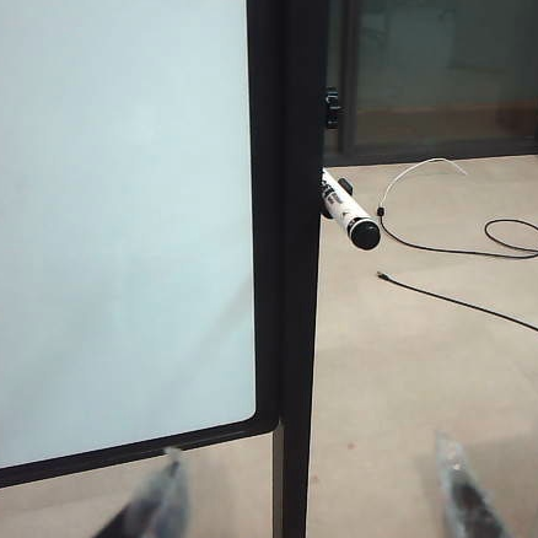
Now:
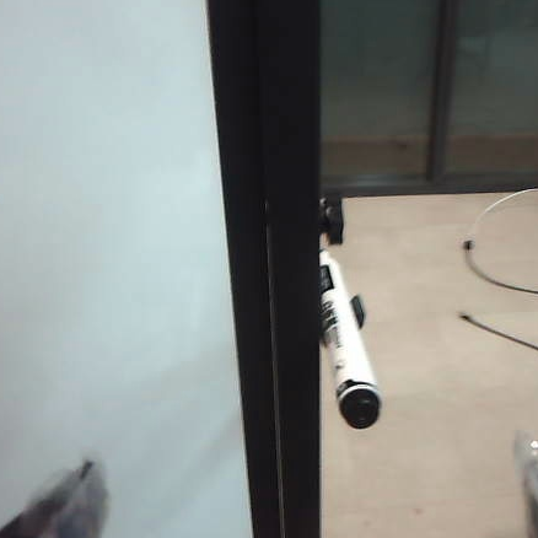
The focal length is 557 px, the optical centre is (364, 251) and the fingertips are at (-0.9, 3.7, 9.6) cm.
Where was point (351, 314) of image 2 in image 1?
[341, 188]
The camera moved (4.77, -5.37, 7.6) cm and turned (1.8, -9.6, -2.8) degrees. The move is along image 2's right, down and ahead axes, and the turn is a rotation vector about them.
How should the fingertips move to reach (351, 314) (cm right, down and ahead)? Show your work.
Same point in image 1: (341, 188)
Lens distortion: small
Corrected for the turn = (341, 188) rotated by (-1.8, 9.6, 2.8) degrees = (437, 207)
Parallax in y = 207 − 314 = -107 px
Pixels from centre = 207 − 251 = -44 px
Depth = (focal length × move down − pixels from centre × move ahead) ÷ parallax = (557 × (-5.37) − (-44) × 7.6) ÷ (-107) = (-2991.09 − (-334.4)) ÷ (-107) = -2656.69 ÷ (-107) = 24.8 cm
Right of the camera = (x − centre x) × depth ÷ focal length = (351 − 364) × 24.8 ÷ 557 = -0.6 cm
Down from the camera = (y − centre y) × depth ÷ focal length = (314 − 251) × 24.8 ÷ 557 = 2.8 cm
From the fingertips = (right, down, depth) − fingertips = (-0.6, 2.8, 24.8) − (-0.9, 3.7, 9.6) = (0.3, -0.9, 15.2) cm
Would closing now pinch that exact spot? no
